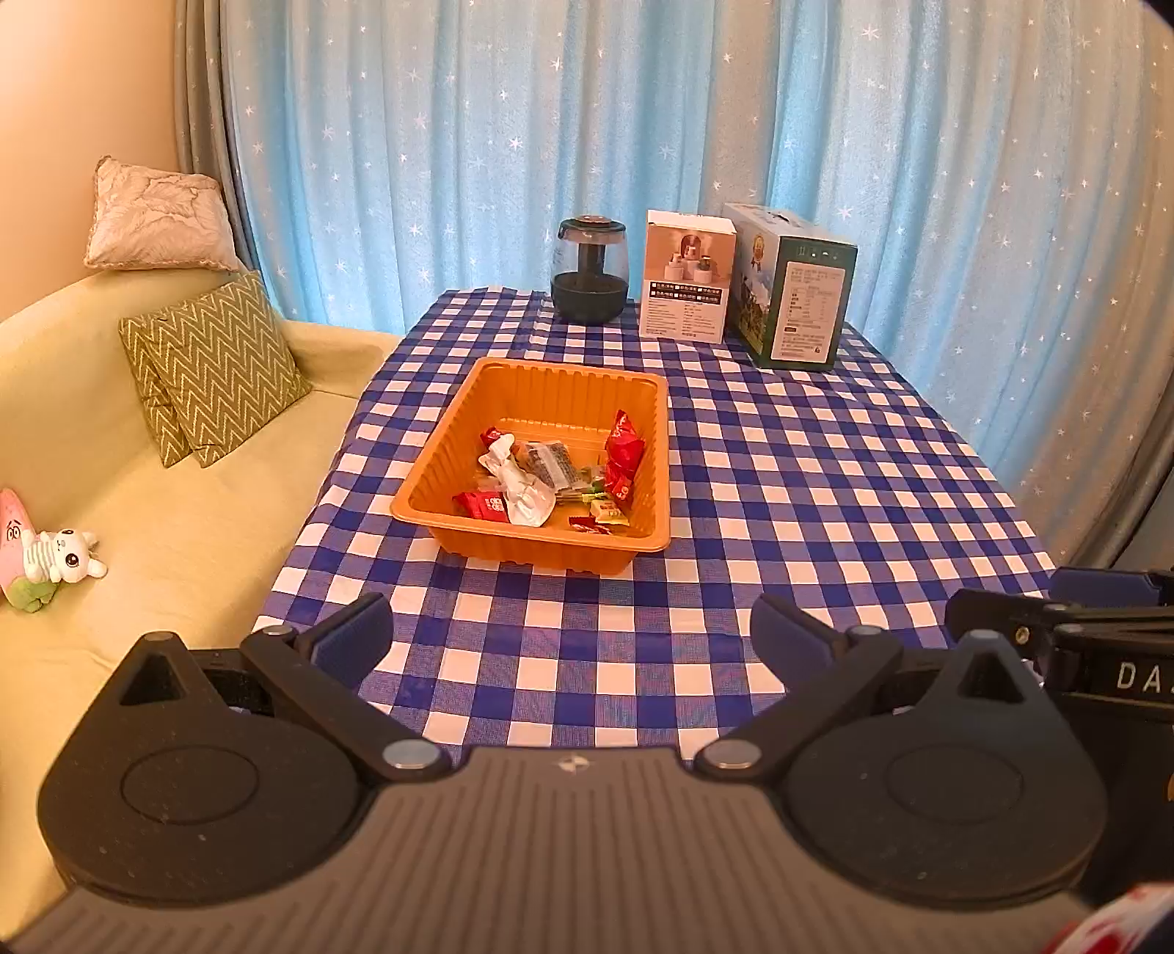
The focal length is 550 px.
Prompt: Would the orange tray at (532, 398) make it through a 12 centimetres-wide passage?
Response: No.

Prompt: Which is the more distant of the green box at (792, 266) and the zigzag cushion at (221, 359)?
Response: zigzag cushion

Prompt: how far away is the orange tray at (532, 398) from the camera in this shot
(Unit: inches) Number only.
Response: 24.1

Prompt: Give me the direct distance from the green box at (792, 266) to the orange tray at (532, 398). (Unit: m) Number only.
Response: 0.399

